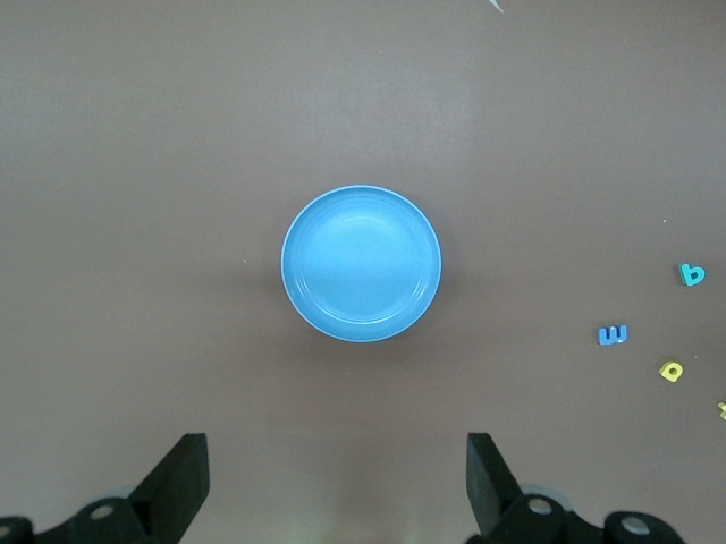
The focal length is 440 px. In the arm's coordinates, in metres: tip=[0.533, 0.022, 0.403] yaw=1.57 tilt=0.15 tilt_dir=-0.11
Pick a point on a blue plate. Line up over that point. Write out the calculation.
Blue plate: pixel (361, 262)
Spot straight below the gripper: (363, 249)
Offset right in the image ≈ -0.003 m
Offset up in the image ≈ -0.017 m
Image right, in the arm's axes = (cos(yaw), sin(yaw)) = (cos(1.57), sin(1.57)) = (0.001, 1.000)
Image up, in the arm's axes = (-sin(yaw), cos(yaw)) = (-1.000, 0.001)
Move = offset right · image right + offset up · image up = -0.003 · (0.001, 1.000) + (-0.017) · (-1.000, 0.001) = (0.017, -0.003) m
Target = tip + move = (0.533, 0.022) + (0.017, -0.003) = (0.550, 0.019) m
Distance to move = √(0.017² + (-0.003)²) = 0.017 m
Lined up to begin with (within 0.02 m)? 0.017 < 0.02, so yes
